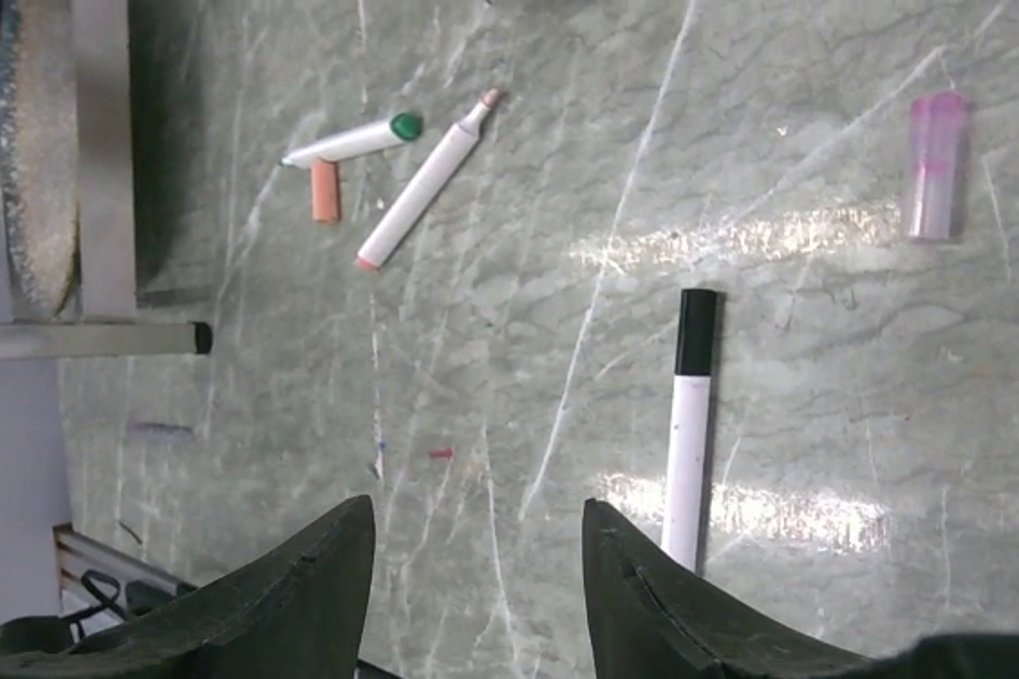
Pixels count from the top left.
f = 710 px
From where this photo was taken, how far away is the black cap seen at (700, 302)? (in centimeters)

24.6 centimeters

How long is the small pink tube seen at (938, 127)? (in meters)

0.042 meters

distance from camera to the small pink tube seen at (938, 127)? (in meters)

0.201 meters

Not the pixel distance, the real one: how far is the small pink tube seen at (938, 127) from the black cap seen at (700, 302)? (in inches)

3.3 inches

